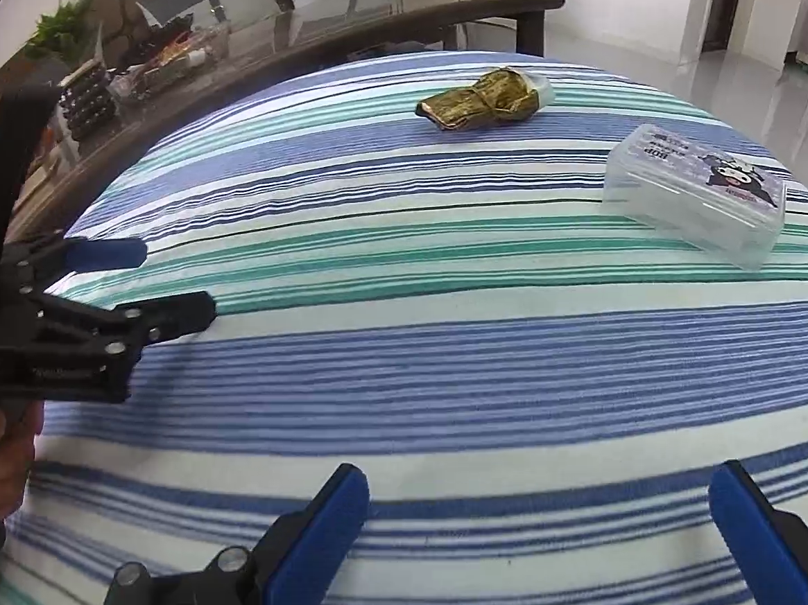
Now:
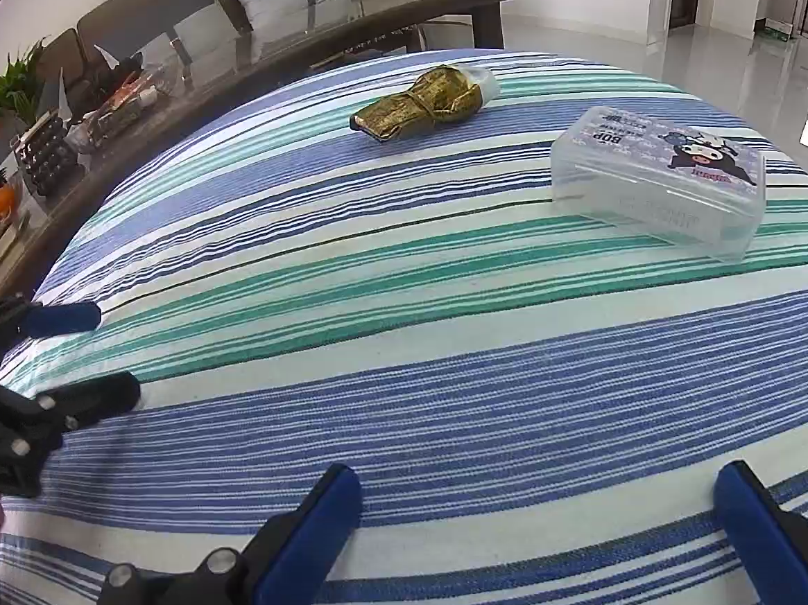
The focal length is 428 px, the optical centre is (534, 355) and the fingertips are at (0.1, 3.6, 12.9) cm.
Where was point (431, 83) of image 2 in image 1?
[494, 83]
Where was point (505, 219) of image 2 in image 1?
[559, 211]
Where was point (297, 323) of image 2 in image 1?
[367, 277]
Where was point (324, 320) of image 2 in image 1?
[393, 277]
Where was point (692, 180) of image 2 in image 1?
[725, 197]
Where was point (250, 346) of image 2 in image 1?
[320, 292]
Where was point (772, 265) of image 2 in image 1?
[784, 277]
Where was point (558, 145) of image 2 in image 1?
[614, 154]
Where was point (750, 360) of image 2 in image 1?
[761, 349]
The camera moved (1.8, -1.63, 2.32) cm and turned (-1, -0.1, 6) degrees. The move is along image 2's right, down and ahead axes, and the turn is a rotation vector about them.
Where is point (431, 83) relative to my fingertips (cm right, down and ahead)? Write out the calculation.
Match in image 1: (494, 83)
Lens distortion: too large to triangulate
Depth by eye ≈ 22.1 cm
Right of the camera ≈ -6.5 cm
Down from the camera ≈ -16.9 cm
Offset = (right, down, depth) − fingertips = (-6.5, -16.9, 22.1) − (0.1, 3.6, 12.9) = (-6.6, -20.5, 9.2) cm
Between the fingers? no
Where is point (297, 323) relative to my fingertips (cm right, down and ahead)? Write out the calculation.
Match in image 1: (367, 277)
Lens distortion: too large to triangulate
Depth by eye ≈ 14.7 cm
Right of the camera ≈ -9.2 cm
Down from the camera ≈ -1.2 cm
Offset = (right, down, depth) − fingertips = (-9.2, -1.2, 14.7) − (0.1, 3.6, 12.9) = (-9.3, -4.8, 1.8) cm
Between the fingers? no
